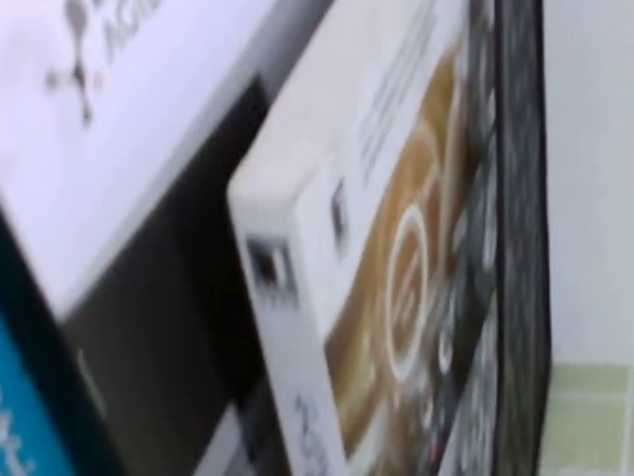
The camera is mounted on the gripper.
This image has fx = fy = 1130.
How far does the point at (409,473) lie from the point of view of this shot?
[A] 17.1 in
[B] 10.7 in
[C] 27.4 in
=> [B]
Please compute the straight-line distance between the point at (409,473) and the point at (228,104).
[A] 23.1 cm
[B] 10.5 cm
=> [B]
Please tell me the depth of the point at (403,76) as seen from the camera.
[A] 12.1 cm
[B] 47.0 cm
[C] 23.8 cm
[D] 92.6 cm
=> [C]
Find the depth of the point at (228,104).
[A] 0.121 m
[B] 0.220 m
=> [B]
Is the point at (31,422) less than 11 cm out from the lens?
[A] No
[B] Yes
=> [A]
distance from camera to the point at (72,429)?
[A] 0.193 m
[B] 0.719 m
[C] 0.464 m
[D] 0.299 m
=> [A]
